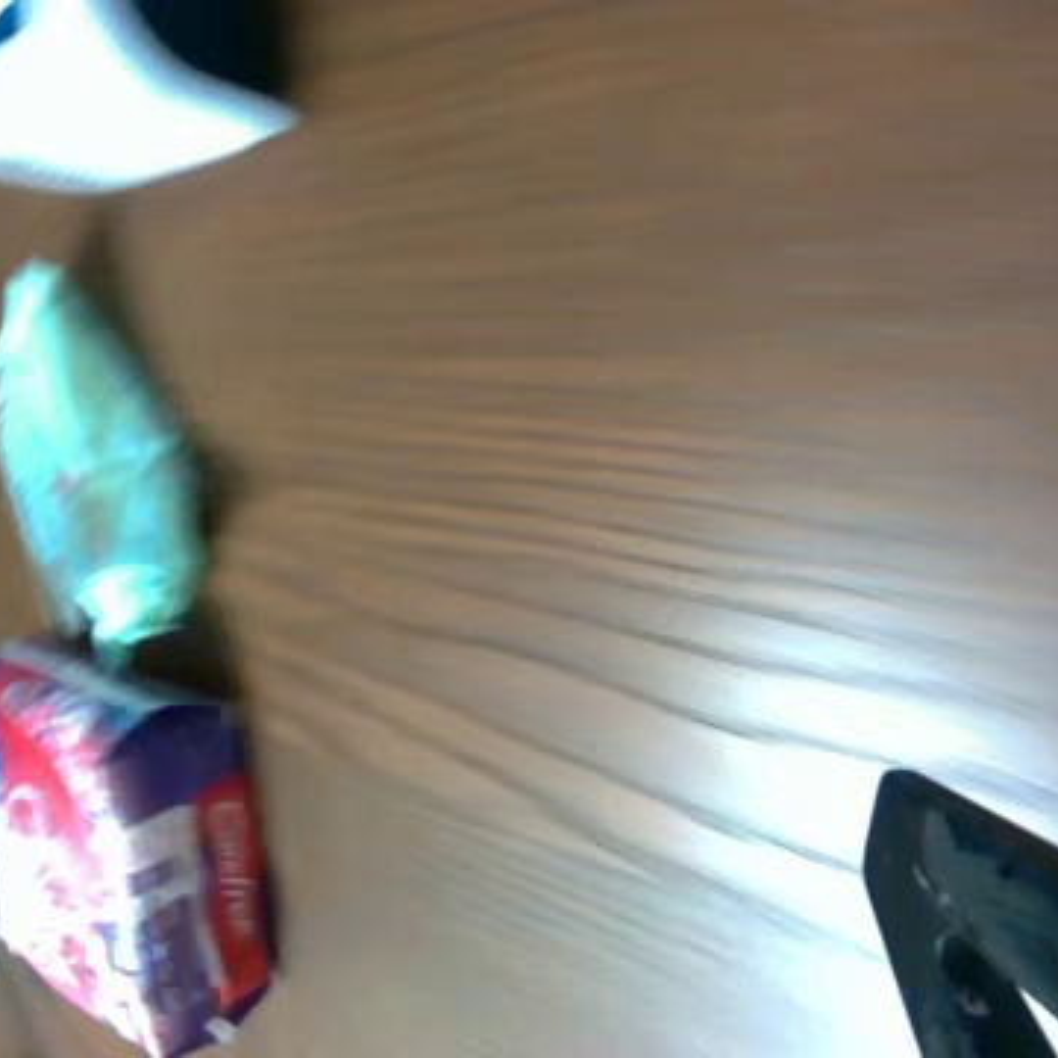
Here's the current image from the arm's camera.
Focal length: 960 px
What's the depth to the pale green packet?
Its depth is about 306 millimetres.
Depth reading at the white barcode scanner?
219 millimetres or so.
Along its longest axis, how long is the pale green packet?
I'd guess 124 millimetres.
